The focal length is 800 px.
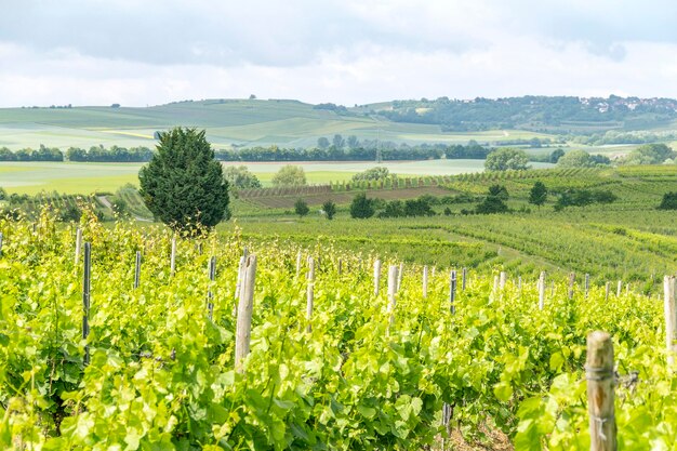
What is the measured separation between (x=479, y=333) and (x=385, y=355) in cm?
289

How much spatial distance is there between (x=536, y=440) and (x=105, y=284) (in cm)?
742

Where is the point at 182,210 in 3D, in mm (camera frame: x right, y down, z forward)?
(-8247, -799, 42062)

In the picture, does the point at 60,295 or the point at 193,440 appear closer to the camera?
the point at 193,440

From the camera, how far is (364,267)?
30625mm

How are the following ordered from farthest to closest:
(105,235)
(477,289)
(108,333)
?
(105,235) > (477,289) > (108,333)

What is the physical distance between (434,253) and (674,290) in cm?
4071

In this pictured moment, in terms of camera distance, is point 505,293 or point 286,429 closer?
point 286,429

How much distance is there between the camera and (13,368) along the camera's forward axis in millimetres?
5867

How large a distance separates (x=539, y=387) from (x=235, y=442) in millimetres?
6687

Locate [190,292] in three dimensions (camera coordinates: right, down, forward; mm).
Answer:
(-1720, 781, 9289)

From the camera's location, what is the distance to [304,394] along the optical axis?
4594 mm

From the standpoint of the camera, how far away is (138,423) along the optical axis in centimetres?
370

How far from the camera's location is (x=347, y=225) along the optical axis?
59.2 m

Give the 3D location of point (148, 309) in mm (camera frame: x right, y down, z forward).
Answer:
(-1770, 787, 7434)

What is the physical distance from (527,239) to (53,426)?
48.6m

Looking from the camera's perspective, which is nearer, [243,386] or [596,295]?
[243,386]

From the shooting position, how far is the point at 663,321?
1170 cm

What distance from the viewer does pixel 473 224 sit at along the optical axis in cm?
5941

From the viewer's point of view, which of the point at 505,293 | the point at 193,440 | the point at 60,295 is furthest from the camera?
the point at 505,293

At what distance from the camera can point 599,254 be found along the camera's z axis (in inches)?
1925

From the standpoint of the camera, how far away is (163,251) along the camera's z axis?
16.7 metres

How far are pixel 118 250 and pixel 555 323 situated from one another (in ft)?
33.0
